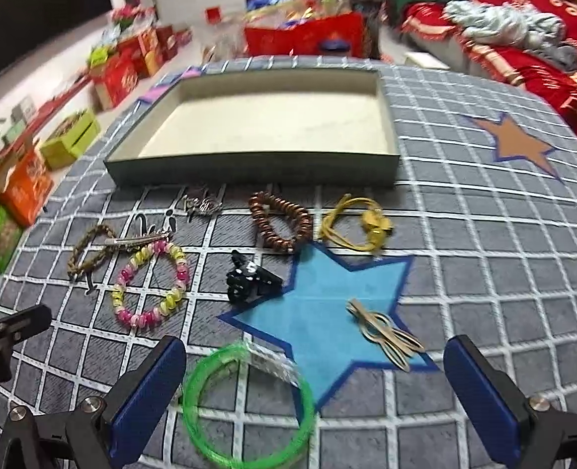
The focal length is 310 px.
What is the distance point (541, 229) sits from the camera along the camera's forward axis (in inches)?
8.36

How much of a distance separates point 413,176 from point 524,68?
1192 mm

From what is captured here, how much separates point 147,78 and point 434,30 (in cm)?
222.0

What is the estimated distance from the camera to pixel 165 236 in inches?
9.34

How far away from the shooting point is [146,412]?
73mm

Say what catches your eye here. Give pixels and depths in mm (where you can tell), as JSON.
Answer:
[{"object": "green bangle", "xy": [202, 420]}, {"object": "brown bead bracelet", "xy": [271, 231]}, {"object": "braided tan bracelet", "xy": [82, 251]}, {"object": "empty shallow box", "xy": [251, 169], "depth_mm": 260}]

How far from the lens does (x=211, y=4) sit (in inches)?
141.98

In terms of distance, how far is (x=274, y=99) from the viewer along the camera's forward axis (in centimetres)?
37.6

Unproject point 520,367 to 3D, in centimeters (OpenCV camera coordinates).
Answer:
(15.2, 8.6, 14.4)

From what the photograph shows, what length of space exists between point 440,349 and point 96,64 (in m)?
2.843

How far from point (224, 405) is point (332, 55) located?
829 millimetres

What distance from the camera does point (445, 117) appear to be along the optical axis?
0.338 metres

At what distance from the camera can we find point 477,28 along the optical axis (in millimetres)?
1056

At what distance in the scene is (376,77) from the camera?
0.361m

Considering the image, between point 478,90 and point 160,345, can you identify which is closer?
point 160,345

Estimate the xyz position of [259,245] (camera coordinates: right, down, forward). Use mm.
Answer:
(-22, 8, 228)

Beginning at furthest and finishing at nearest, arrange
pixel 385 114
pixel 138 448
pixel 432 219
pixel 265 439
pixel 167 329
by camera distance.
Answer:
1. pixel 385 114
2. pixel 432 219
3. pixel 167 329
4. pixel 265 439
5. pixel 138 448

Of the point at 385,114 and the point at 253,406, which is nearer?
the point at 253,406
